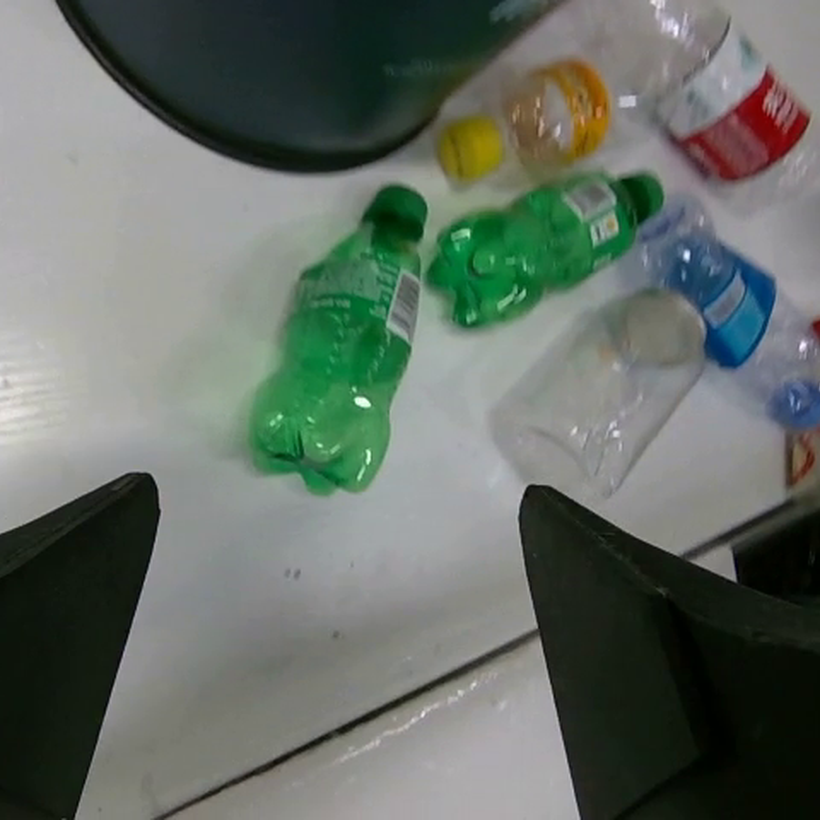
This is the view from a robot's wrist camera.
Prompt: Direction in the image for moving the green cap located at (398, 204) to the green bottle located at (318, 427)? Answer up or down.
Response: Down

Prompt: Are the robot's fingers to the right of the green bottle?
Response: Yes

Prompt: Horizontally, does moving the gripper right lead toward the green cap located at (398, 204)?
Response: Yes

